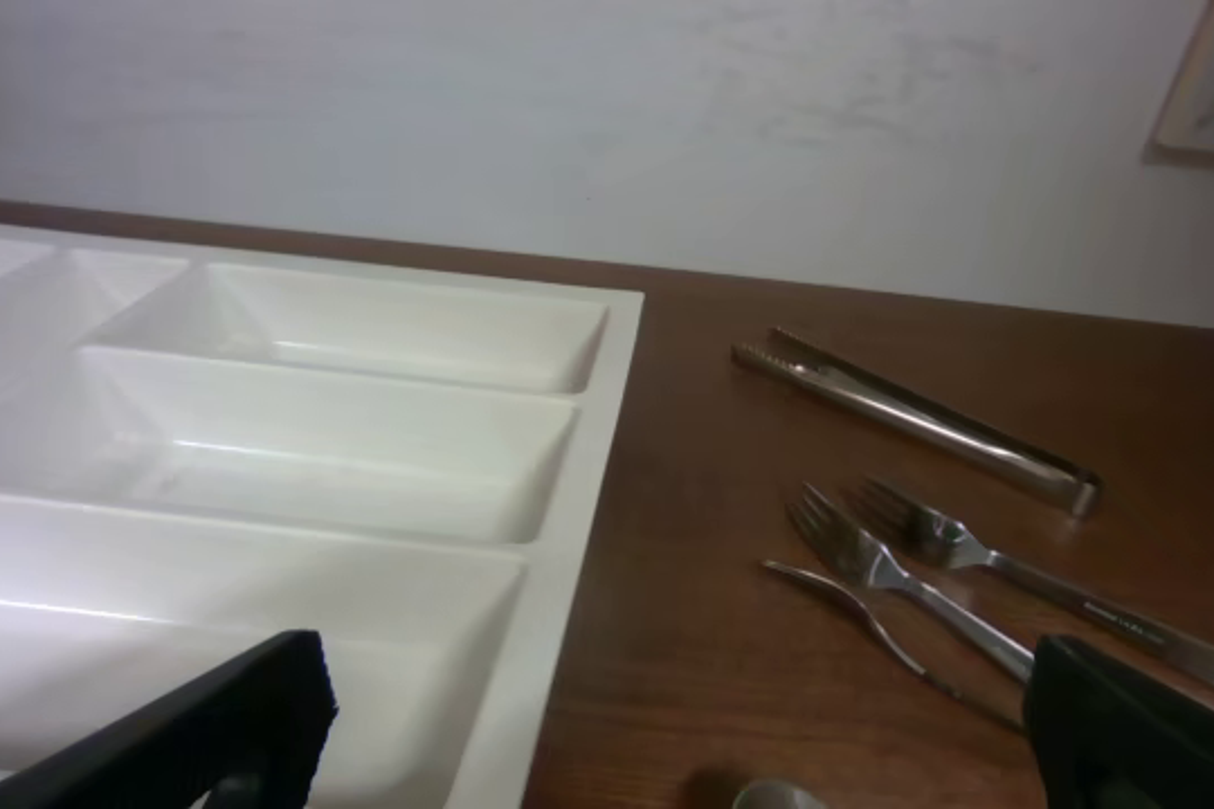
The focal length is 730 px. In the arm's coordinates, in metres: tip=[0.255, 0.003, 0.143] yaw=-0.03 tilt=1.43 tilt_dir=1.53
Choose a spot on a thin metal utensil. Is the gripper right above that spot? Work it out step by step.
Thin metal utensil: pixel (819, 583)
Where the gripper would land: below the image
Offset right in the image ≈ 0.079 m
Offset up in the image ≈ 0.167 m
Image right, in the arm's axes = (cos(yaw), sin(yaw)) = (cos(-0.03), sin(-0.03)) = (1.000, -0.030)
Image up, in the arm's axes = (-sin(yaw), cos(yaw)) = (0.030, 1.000)
Move = offset right * image right + offset up * image up = 0.079 * (1.000, -0.030) + 0.167 * (0.030, 1.000) = (0.084, 0.165) m
New position = tip + move = (0.255, 0.003) + (0.084, 0.165) = (0.339, 0.168) m
Length of the move = sqrt(0.084^2 + 0.165^2) = 0.185 m
Lined up (within 0.02 m)? 0.185 >= 0.02, so no
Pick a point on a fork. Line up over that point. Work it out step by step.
Fork: pixel (934, 535)
Where the gripper would land: below the image
Offset right in the image ≈ 0.136 m
Offset up in the image ≈ 0.195 m
Image right, in the arm's axes = (cos(yaw), sin(yaw)) = (cos(-0.03), sin(-0.03)) = (1.000, -0.030)
Image up, in the arm's axes = (-sin(yaw), cos(yaw)) = (0.030, 1.000)
Move = offset right * image right + offset up * image up = 0.136 * (1.000, -0.030) + 0.195 * (0.030, 1.000) = (0.142, 0.191) m
New position = tip + move = (0.255, 0.003) + (0.142, 0.191) = (0.397, 0.194) m
Length of the move = sqrt(0.142^2 + 0.191^2) = 0.238 m
Lined up before the move (within 0.02 m)? 0.238 >= 0.02, so no
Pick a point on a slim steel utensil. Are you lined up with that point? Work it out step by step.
Slim steel utensil: pixel (835, 378)
Where the gripper would land: below the image
Offset right in the image ≈ 0.115 m
Offset up in the image ≈ 0.340 m
Image right, in the arm's axes = (cos(yaw), sin(yaw)) = (cos(-0.03), sin(-0.03)) = (1.000, -0.030)
Image up, in the arm's axes = (-sin(yaw), cos(yaw)) = (0.030, 1.000)
Move = offset right * image right + offset up * image up = 0.115 * (1.000, -0.030) + 0.340 * (0.030, 1.000) = (0.125, 0.337) m
New position = tip + move = (0.255, 0.003) + (0.125, 0.337) = (0.380, 0.340) m
Length of the move = sqrt(0.125^2 + 0.337^2) = 0.359 m
Lined up (within 0.02 m)? 0.359 >= 0.02, so no
